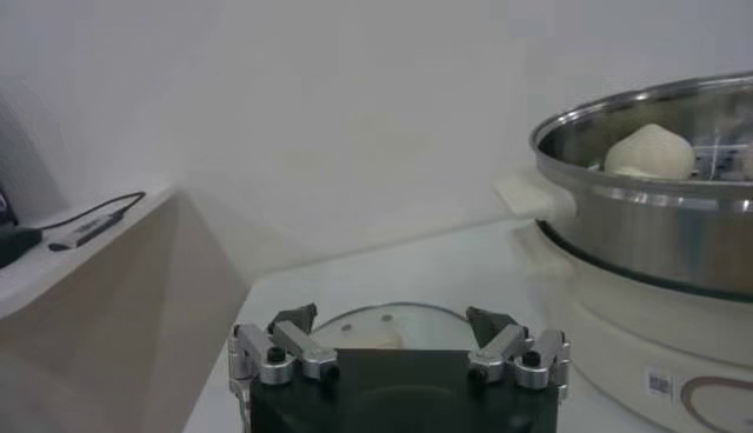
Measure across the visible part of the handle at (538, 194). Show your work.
Real size ≈ 4.8 cm
Endpoints: (503, 201), (566, 190)
Apparent size = √((566 − 503)² + (201 − 190)²) = 64 px
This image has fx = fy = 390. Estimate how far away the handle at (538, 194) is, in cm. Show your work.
Distance from the camera = focal length × real size / apparent size = 390 × 4.8 / 64 = 29.2 cm
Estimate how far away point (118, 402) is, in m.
0.849
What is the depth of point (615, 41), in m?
0.563
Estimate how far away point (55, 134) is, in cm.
61.9
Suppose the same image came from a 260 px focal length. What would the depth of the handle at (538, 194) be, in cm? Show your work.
Distance from the camera = focal length × real size / apparent size = 260 × 4.8 / 64 = 19.5 cm
